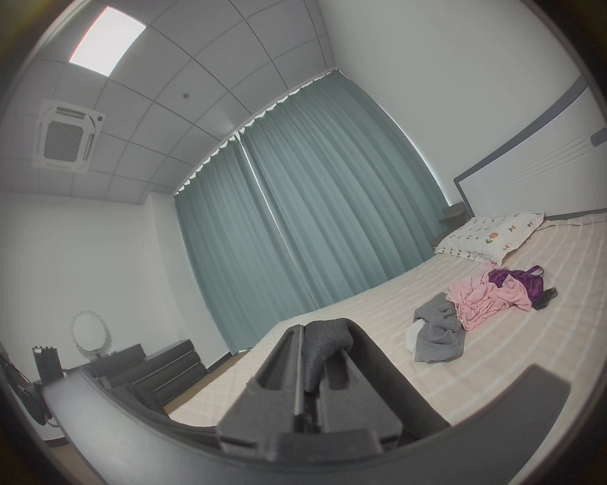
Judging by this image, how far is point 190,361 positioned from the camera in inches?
61.13

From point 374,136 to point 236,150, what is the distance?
5.785 feet

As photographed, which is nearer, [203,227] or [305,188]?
[305,188]

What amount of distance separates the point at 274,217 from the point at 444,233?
5.711 feet

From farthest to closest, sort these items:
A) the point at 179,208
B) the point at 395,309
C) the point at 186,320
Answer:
the point at 179,208, the point at 186,320, the point at 395,309

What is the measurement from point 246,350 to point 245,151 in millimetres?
2726

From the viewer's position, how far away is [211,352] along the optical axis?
1837mm

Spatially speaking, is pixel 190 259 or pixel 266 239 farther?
pixel 190 259

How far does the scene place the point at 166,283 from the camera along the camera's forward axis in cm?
182.2

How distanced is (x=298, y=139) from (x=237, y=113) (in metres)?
0.946

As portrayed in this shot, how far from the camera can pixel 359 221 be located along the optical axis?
1.532m

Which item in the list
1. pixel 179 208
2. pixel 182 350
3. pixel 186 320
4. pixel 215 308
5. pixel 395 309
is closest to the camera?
pixel 395 309

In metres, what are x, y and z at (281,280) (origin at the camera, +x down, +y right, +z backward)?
(0.414, -0.234, -1.778)

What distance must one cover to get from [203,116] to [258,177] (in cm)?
107.9

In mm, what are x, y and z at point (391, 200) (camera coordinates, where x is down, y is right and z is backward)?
(-406, 858, -1439)

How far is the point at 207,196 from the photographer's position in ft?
7.020

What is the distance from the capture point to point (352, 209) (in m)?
1.547

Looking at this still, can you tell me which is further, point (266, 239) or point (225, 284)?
point (225, 284)

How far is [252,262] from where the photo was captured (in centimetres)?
189.5

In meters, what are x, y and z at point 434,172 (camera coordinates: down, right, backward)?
(-0.684, 1.276, -1.248)

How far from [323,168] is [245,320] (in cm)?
206.0

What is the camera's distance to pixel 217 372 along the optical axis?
1.571 metres

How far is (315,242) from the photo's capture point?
5.460ft
